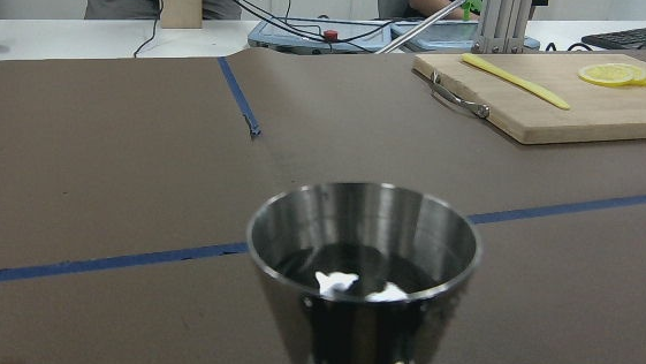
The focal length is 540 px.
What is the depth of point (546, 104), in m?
0.535
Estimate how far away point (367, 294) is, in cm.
13.7
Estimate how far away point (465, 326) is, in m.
0.268
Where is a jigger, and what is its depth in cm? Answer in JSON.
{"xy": [364, 265], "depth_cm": 13.8}
